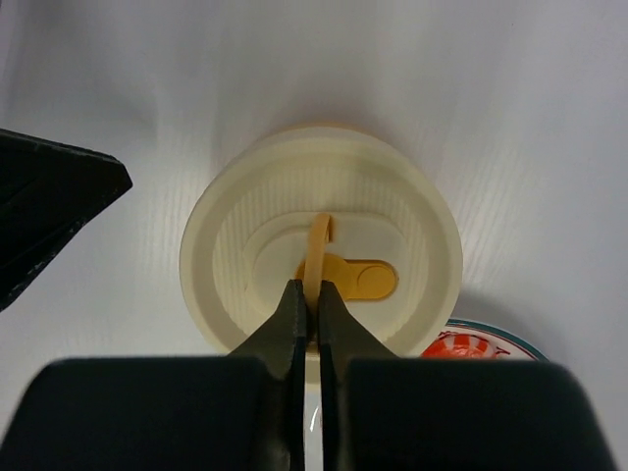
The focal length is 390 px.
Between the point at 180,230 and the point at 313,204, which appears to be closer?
the point at 313,204

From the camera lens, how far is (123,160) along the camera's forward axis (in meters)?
0.20

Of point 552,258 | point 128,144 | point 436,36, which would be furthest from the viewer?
point 552,258

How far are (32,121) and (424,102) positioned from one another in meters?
0.20

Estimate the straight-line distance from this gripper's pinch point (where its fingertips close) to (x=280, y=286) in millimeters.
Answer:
13

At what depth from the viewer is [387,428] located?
0.03 meters

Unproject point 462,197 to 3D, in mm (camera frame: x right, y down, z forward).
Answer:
(79, -23, 210)

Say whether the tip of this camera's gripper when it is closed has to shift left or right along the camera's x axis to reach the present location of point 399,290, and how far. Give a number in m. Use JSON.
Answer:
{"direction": "right", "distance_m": 0.034}

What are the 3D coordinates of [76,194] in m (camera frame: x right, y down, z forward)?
(-0.089, -0.016, 0.139)

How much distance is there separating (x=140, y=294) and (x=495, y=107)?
0.741 ft

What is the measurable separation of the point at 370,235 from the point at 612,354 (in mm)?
220

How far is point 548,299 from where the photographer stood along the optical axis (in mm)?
235

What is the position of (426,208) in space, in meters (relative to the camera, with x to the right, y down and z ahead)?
(0.040, -0.012, 0.142)

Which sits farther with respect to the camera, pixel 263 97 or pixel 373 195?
pixel 263 97

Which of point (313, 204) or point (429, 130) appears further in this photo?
point (429, 130)

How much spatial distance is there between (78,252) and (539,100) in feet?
0.87

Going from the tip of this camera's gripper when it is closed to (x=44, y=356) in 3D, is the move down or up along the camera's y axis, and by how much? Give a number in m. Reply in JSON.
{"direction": "down", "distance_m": 0.059}

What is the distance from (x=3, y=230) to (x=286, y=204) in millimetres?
91

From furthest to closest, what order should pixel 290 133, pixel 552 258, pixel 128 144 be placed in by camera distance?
pixel 552 258 → pixel 128 144 → pixel 290 133

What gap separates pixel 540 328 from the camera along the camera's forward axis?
9.58 inches

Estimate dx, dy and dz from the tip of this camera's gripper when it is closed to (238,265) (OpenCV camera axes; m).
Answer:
(-0.030, -0.009, 0.003)

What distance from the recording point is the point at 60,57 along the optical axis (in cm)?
18.3

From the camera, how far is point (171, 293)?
23.5 cm

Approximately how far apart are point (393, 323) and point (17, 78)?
214 millimetres

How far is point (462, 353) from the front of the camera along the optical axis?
0.750ft

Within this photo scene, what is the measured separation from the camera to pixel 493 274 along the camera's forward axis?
22.8cm

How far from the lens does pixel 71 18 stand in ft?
0.58
